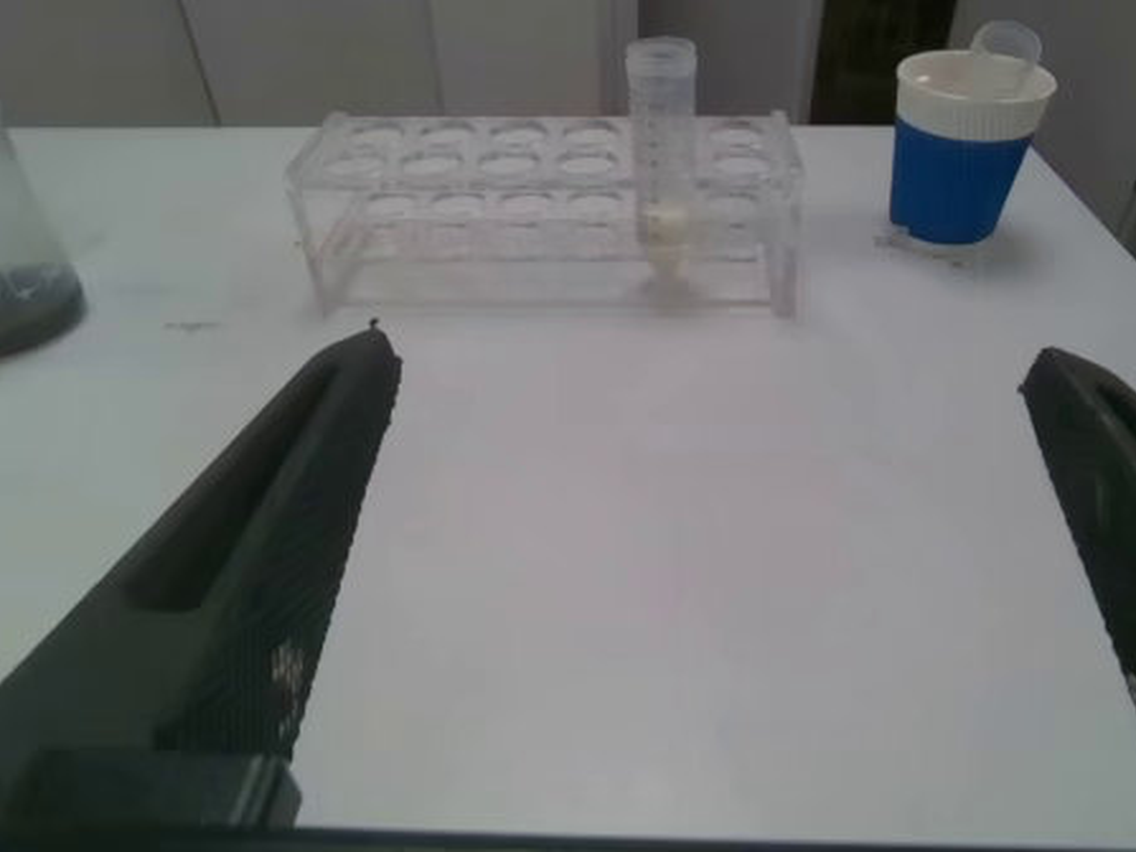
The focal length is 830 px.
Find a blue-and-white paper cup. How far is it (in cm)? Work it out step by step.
Position in the image: (966, 128)
Opposite edges: (967, 244), (978, 53)
Apparent span = √((978 − 967)² + (244 − 53)²) = 191 px
Actual span ≈ 10.0 cm
Depth = focal length × actual span ÷ apparent span = 830 × 10.0 ÷ 191 = 43.5 cm
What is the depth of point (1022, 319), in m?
0.407
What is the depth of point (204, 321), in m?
0.411
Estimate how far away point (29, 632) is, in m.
0.270
